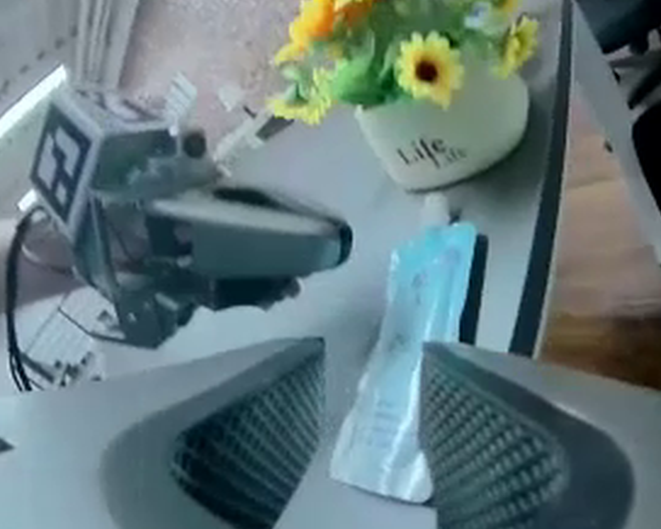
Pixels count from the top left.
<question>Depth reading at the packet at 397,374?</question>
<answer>0.195 metres.</answer>
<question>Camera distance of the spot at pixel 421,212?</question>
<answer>0.256 metres.</answer>
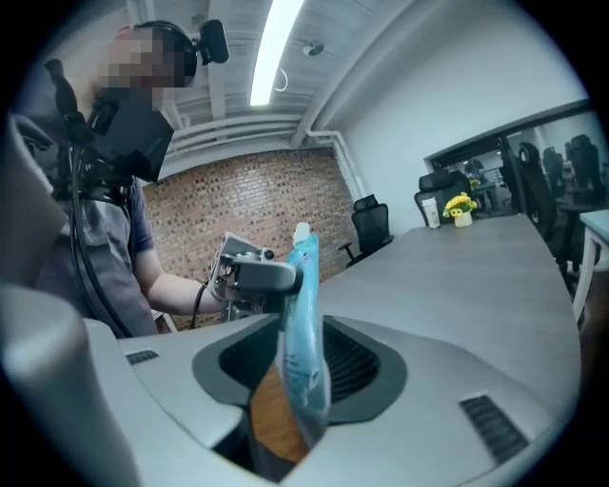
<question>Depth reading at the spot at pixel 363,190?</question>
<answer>1.913 metres.</answer>
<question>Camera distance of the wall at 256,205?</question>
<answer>1.844 metres.</answer>
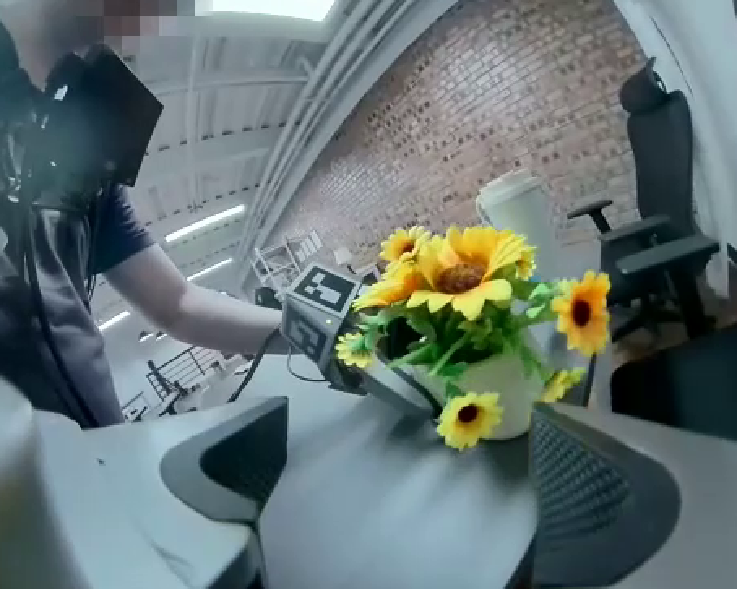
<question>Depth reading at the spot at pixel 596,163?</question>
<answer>0.999 metres.</answer>
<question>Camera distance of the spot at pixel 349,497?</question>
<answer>0.199 metres.</answer>
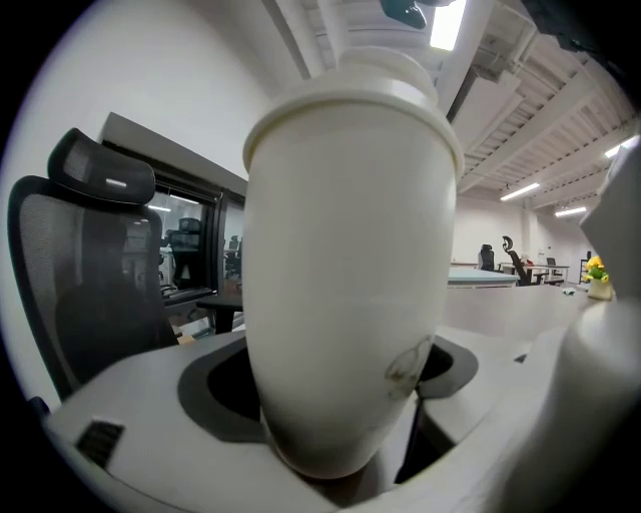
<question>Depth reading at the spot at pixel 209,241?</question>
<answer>0.987 metres.</answer>
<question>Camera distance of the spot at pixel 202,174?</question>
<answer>0.762 metres.</answer>
